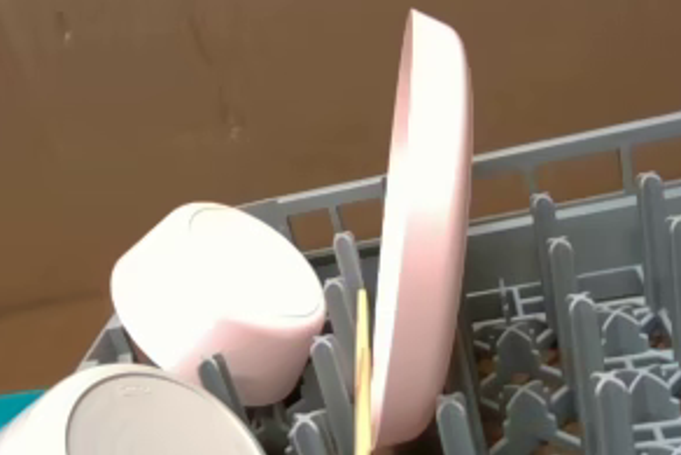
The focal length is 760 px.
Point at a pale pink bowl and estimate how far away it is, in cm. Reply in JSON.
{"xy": [423, 232], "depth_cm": 23.8}
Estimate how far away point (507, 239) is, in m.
0.449
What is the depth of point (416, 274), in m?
0.239
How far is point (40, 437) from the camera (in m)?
0.244
